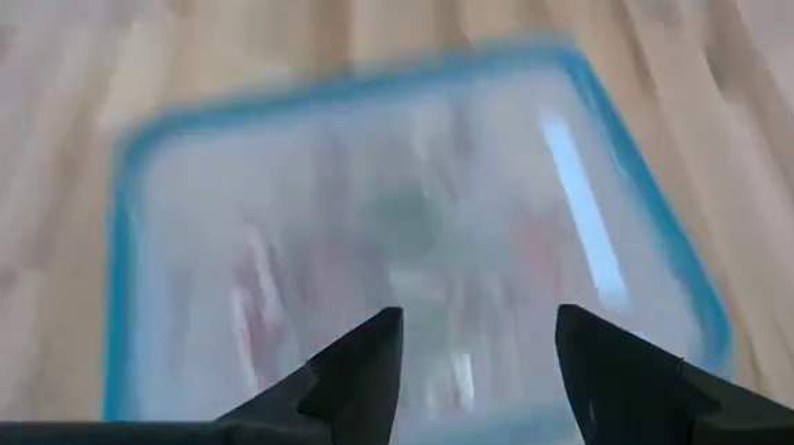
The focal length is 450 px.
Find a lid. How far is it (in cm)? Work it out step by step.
Position in the image: (435, 188)
Edges: (111, 270), (702, 270)
Apparent size = 702 − 111 = 591 px
Actual size ≈ 34.2 cm
Distance = focal length × actual size ÷ apparent size = 450 × 34.2 ÷ 591 = 26.0 cm
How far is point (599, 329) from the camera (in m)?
0.088
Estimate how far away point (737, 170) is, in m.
0.286
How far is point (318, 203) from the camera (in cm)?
27.6
